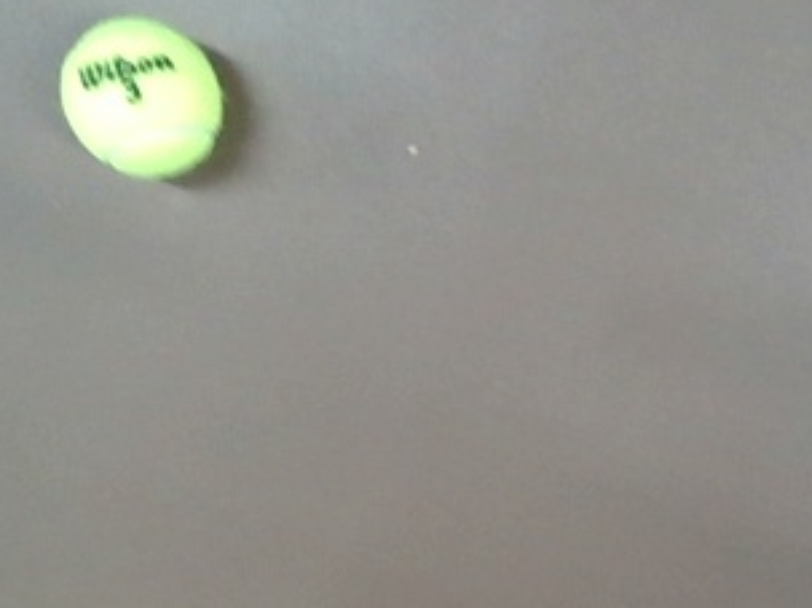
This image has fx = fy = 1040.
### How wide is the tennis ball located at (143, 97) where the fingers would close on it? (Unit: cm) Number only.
6.8

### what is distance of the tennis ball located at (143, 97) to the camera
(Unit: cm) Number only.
44.9

